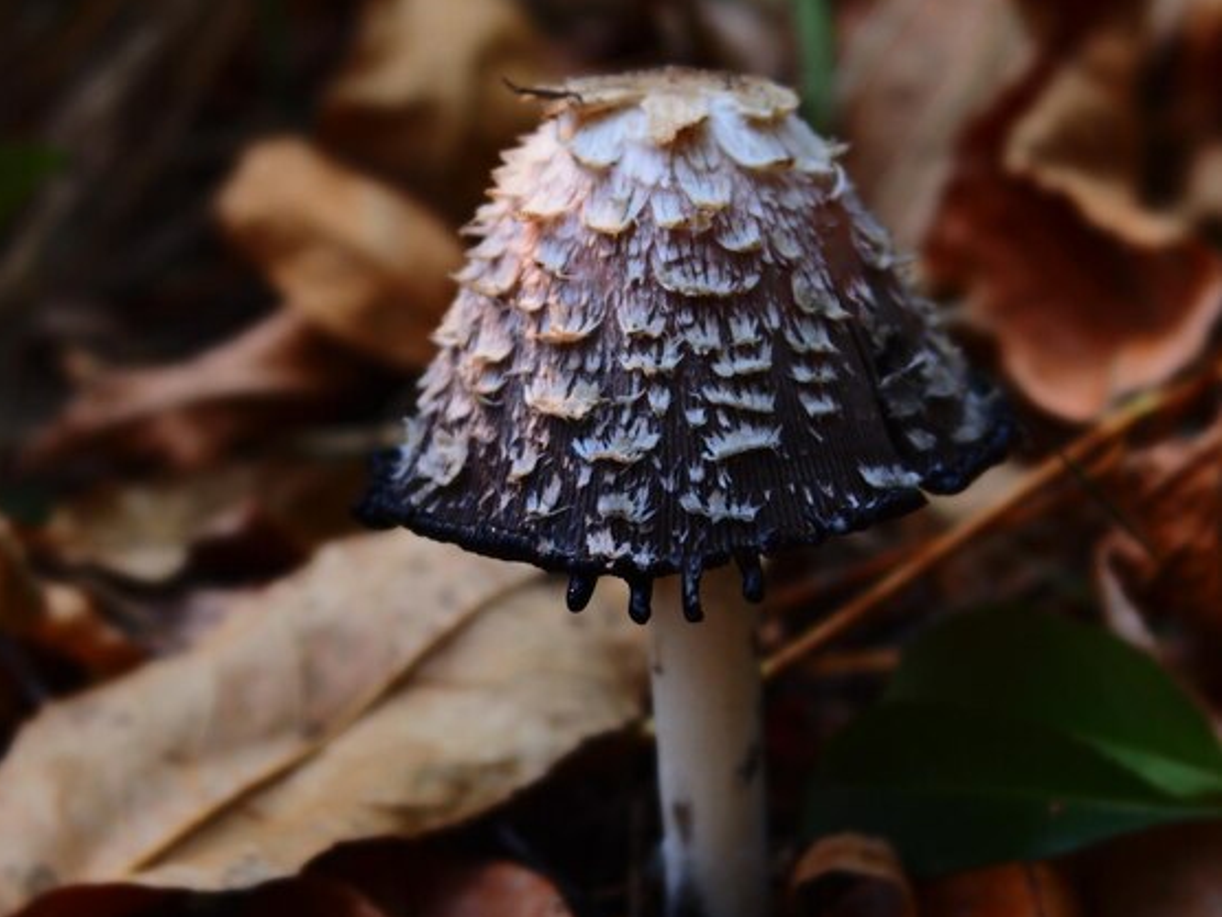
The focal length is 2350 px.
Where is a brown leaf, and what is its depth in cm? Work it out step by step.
Position in the image: (203, 396)
Endpoints: (31, 449), (352, 357)
Size in pixels = sqrt((352 - 31)**2 + (449 - 357)**2) = 334 px
Actual size ~ 5.5 cm
Depth = focal length * actual size / size in pixels = 2350 * 5.5 / 334 = 38.7 cm
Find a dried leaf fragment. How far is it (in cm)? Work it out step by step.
Position in the image: (341, 249)
Endpoints: (238, 163), (434, 324)
Size in pixels = sqrt((434 - 238)**2 + (324 - 163)**2) = 254 px
Actual size ~ 4.1 cm
Depth = focal length * actual size / size in pixels = 2350 * 4.1 / 254 = 37.9 cm
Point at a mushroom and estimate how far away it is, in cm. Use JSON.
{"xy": [684, 405], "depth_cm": 24.3}
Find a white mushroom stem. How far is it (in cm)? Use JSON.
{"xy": [713, 764], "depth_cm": 27.5}
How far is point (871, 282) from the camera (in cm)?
25.6
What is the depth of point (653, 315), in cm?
24.4
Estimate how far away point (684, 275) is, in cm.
24.4
